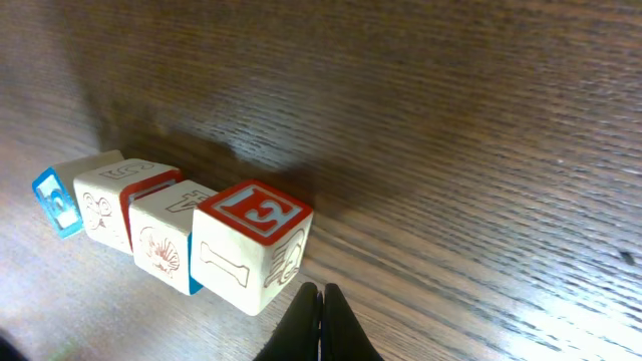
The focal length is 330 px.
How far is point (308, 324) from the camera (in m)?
0.068
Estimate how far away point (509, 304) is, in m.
0.099
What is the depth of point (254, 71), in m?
0.115
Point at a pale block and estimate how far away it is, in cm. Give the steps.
Position in the image: (253, 222)
Endpoints: (219, 294), (272, 188)
Span in the image = √((272 - 219)² + (294 - 188)²) = 119 px
Real span ≈ 4.1 cm
Depth = focal length · real span / span in the image = 330 · 4.1 / 119 = 11.4 cm
